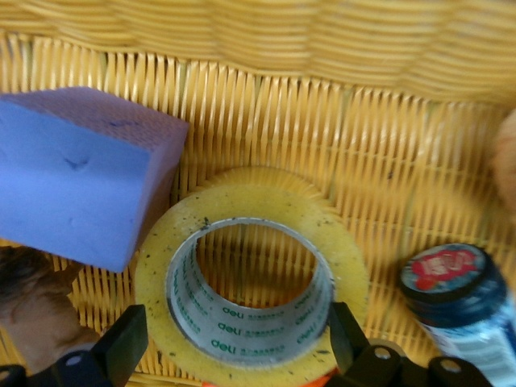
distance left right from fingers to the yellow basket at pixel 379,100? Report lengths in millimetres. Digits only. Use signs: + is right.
+72
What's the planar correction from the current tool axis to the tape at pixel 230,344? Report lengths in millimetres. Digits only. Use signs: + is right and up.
-6, -24
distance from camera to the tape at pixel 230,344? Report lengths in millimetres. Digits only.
172
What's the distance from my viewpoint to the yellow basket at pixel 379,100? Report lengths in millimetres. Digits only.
159
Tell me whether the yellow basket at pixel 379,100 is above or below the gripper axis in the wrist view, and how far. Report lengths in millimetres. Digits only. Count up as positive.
+108
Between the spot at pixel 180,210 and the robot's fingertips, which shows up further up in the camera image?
the spot at pixel 180,210
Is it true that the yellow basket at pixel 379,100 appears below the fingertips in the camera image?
no
